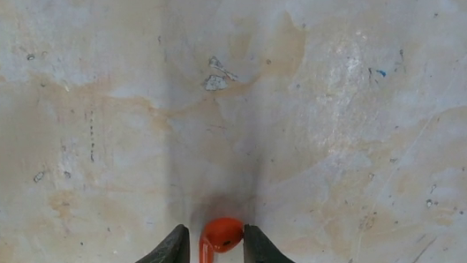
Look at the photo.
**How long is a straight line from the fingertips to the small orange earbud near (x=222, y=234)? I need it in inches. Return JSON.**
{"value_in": 0.1}

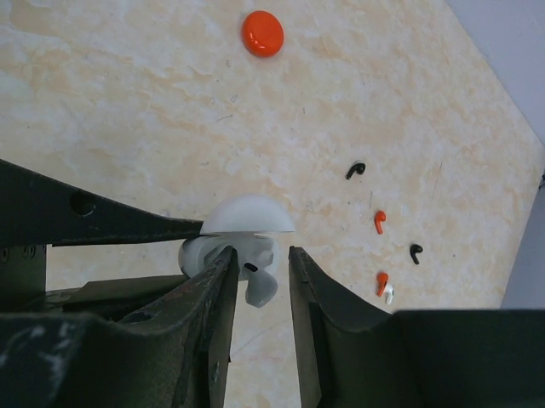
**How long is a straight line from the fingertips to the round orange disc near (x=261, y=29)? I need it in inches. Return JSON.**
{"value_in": 11.9}

